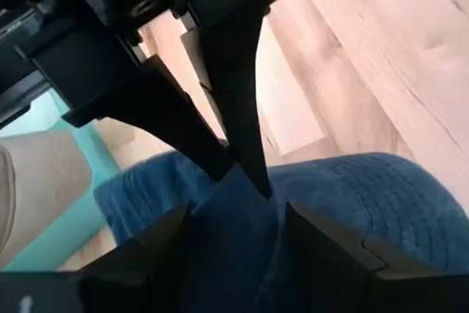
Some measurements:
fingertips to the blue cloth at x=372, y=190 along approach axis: 0.7 in
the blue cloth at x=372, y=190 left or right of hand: right
